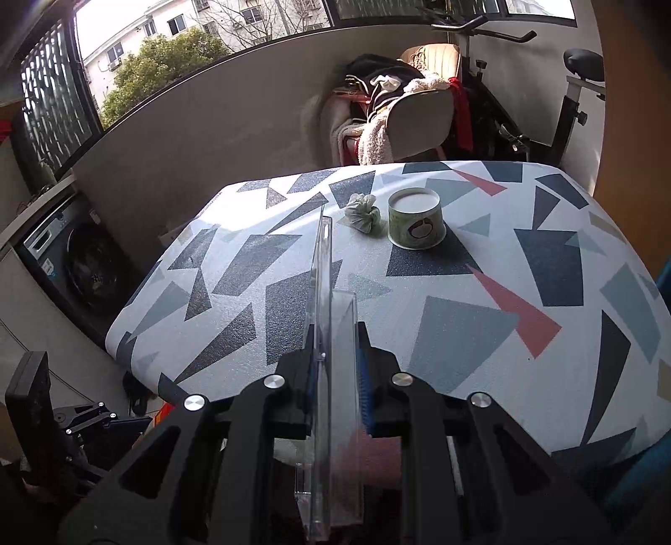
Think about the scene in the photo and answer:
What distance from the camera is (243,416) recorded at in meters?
0.06

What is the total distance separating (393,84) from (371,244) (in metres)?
0.82

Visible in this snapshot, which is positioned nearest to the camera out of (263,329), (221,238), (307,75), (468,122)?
(263,329)

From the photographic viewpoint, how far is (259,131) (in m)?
1.11

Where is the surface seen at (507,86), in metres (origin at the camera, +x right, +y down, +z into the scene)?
(0.902, -0.955, 0.869)

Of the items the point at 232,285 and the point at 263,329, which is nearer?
the point at 263,329

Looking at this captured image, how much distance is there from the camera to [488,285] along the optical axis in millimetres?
257

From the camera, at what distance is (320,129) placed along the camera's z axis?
3.843 ft

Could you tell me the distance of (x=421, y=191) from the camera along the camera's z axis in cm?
34.3

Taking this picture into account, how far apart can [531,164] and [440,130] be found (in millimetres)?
529

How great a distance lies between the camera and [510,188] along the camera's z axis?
1.249 feet

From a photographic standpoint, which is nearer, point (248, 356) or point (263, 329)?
point (248, 356)

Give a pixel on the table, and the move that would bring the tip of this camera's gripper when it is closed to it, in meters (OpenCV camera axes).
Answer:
[461,318], offset (0.128, 0.015, 0.111)

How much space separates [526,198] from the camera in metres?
0.35

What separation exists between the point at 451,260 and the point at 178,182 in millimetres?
1326

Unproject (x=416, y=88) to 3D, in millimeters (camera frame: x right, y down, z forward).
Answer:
(291, -650, 733)

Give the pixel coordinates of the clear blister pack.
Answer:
[325,302]

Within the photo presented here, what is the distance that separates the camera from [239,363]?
0.27 m

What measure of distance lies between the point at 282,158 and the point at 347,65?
602 mm

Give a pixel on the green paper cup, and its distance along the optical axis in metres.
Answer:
[416, 224], 0.310 metres
